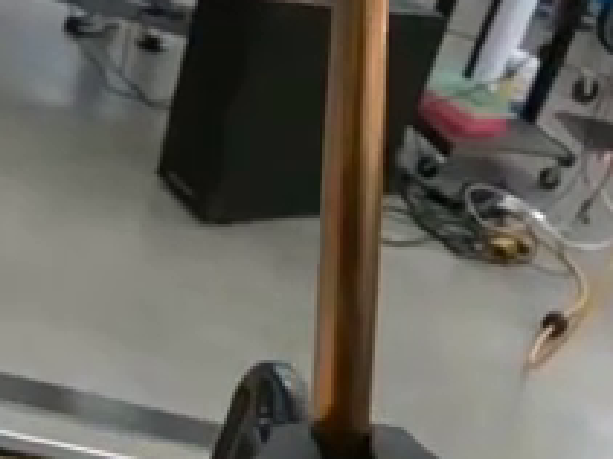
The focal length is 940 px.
### If I'm looking through this camera, how far away is point (x=167, y=370)? I need it in centimetres. Number only.
178

### What's the depth of point (x=248, y=198) in this frame? I need it in centimetres. Number only.
238

### Guess how far point (x=387, y=419) is from the lens. I need it in centimetres. Number only.
185

